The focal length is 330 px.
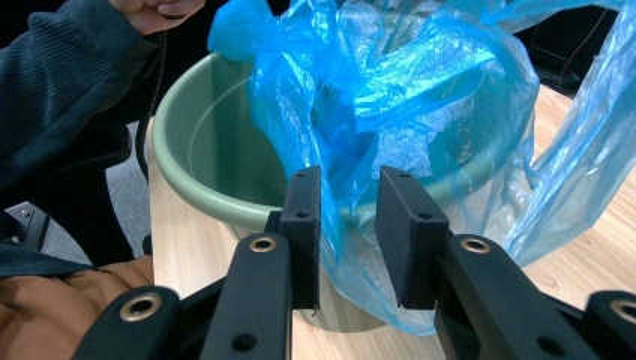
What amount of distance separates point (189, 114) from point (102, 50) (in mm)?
188

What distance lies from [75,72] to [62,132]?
0.243 ft

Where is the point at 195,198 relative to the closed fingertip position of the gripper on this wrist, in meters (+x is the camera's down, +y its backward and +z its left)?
(0.002, -0.040, 0.066)

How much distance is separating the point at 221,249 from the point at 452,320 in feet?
1.074

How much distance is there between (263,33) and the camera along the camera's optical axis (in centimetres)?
24.0

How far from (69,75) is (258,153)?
9.08 inches

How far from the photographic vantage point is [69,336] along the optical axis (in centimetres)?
30.1

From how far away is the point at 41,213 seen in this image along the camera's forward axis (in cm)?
135.2

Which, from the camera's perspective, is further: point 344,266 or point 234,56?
point 234,56

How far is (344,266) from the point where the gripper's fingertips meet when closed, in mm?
39

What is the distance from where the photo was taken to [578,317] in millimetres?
60

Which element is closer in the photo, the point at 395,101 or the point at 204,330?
the point at 204,330

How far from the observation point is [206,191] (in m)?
0.151

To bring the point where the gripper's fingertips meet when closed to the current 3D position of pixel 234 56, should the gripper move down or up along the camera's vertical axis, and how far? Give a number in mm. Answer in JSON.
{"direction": "up", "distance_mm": 104}

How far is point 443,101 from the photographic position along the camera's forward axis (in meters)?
0.172

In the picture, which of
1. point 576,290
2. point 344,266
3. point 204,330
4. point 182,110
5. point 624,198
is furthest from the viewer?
point 624,198

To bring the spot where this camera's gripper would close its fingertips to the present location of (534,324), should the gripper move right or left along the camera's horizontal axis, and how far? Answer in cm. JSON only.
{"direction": "right", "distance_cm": 2.4}

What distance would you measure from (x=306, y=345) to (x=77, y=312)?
0.232 meters

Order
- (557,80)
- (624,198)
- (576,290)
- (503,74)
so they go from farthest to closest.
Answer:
(557,80) → (624,198) → (576,290) → (503,74)

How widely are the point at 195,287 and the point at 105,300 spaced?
0.112m

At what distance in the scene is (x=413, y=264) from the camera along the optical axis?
78mm

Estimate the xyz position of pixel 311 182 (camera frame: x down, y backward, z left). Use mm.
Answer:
(1, -96, 2)

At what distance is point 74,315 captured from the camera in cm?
31.6

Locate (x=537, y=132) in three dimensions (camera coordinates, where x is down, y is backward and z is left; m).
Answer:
(-0.062, -0.429, -0.292)

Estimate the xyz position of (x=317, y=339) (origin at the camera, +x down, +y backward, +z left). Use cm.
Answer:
(14.0, -28.4, 0.0)

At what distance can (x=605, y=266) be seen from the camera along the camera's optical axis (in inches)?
11.67

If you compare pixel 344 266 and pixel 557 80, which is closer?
pixel 344 266
